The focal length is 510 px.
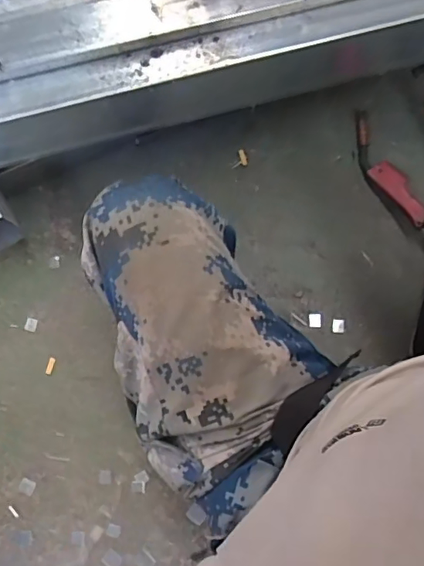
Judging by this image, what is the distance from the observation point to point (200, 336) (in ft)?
1.610

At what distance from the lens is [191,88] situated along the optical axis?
785mm

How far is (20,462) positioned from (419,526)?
86.0 centimetres

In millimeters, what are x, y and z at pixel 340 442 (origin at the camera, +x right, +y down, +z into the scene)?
(79, 99, 314)

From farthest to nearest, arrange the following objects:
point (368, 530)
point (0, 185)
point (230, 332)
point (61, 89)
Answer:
point (0, 185)
point (61, 89)
point (230, 332)
point (368, 530)

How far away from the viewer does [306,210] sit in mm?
1004

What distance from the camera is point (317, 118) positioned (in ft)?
3.293

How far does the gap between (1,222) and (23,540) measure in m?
0.549

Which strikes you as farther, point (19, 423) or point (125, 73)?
point (19, 423)

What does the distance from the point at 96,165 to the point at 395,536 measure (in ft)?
3.053

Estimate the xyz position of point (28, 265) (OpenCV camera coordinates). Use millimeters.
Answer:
(-350, -32, 979)

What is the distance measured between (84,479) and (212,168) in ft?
2.085

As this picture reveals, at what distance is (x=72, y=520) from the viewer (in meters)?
0.874

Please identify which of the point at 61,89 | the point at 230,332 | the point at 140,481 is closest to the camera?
the point at 230,332

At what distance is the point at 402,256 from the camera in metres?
0.951

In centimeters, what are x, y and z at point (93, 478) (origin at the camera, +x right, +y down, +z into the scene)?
(-21.1, 34.7, 89.1)

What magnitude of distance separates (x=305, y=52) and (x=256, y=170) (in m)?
0.280

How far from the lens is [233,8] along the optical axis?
745 mm

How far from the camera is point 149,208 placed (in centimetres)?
49.6

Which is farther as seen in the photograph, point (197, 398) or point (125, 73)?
point (125, 73)

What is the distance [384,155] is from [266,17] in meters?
0.370

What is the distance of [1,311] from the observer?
0.979m

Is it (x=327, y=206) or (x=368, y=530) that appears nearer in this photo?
(x=368, y=530)
